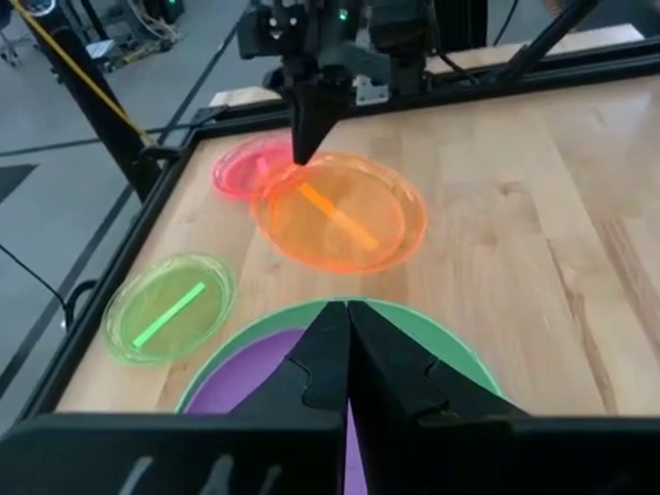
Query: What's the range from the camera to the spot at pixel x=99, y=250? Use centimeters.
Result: About 215.0 centimeters.
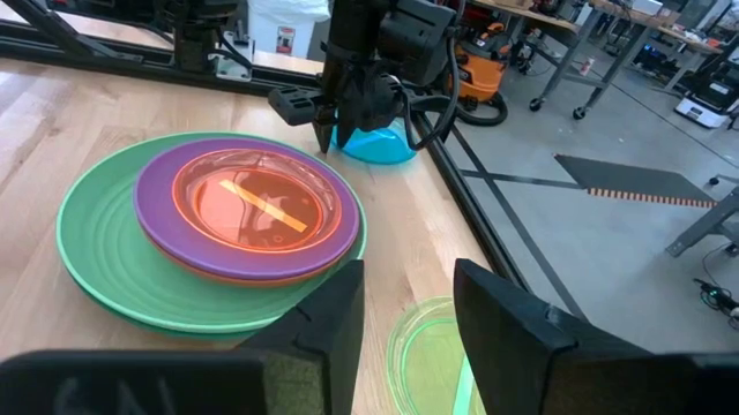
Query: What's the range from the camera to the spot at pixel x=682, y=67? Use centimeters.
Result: About 506.3 centimeters.
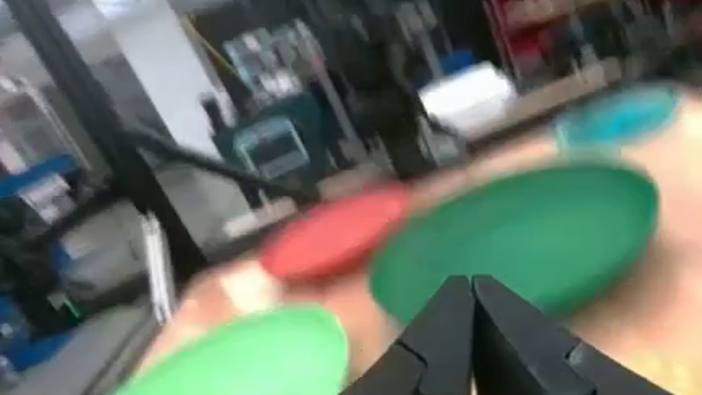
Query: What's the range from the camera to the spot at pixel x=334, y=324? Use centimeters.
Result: About 41.5 centimeters.
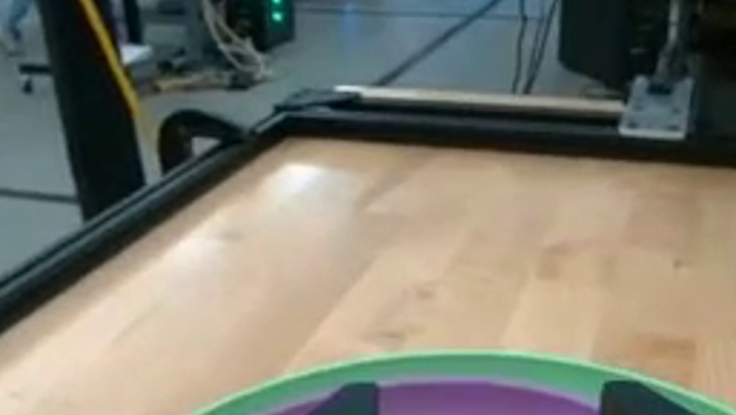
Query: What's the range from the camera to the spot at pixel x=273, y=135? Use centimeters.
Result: About 80.2 centimeters.
